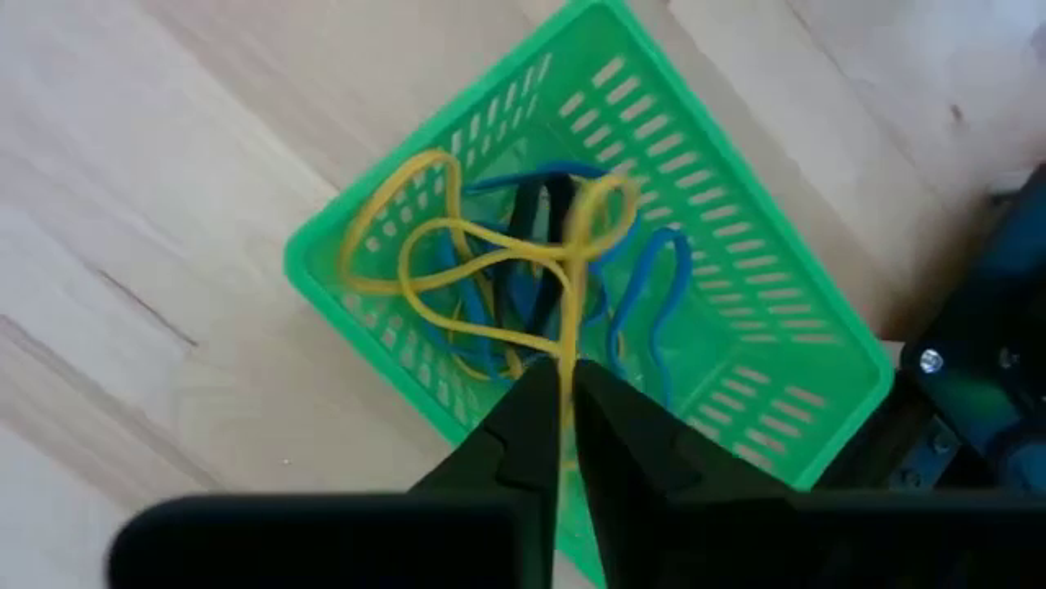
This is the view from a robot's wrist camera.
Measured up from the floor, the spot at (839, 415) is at 5 centimeters.
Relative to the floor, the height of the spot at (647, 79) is 5 centimeters.
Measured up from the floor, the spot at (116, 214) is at 0 centimeters.
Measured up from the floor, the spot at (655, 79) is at 5 centimeters.
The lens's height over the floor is 19 centimeters.
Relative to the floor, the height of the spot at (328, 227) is 6 centimeters.
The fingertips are 9 centimeters off the floor.
